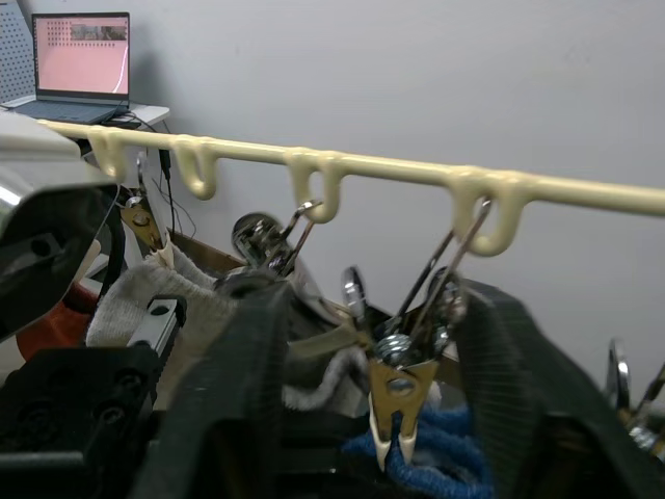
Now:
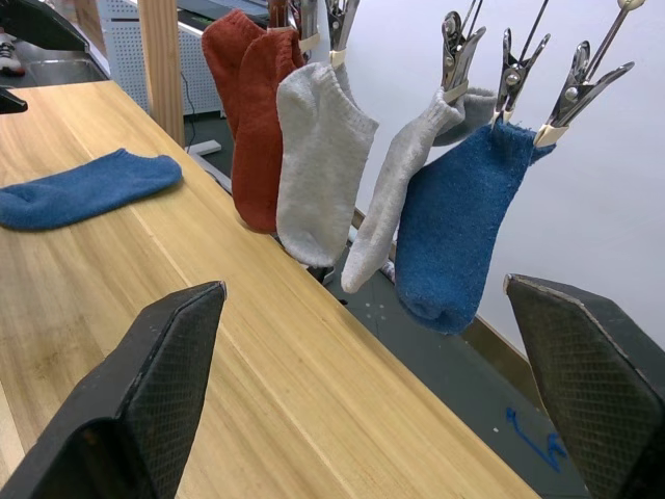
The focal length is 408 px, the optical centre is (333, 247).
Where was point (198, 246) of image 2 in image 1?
out of view
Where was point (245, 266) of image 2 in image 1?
out of view
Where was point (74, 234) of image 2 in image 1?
out of view
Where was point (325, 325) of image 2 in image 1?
out of view
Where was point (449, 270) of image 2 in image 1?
out of view
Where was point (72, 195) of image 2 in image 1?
out of view
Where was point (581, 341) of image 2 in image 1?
on the gripper
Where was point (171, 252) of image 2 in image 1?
out of view
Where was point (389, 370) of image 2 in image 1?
out of view
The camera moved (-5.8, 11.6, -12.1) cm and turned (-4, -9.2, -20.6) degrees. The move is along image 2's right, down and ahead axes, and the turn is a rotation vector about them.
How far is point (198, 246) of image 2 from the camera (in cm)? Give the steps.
Match in image 1: out of view, so can't triangulate
Depth by eye ≈ 39.7 cm
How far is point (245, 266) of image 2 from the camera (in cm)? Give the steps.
Match in image 1: out of view, so can't triangulate
Depth by eye ≈ 38.8 cm
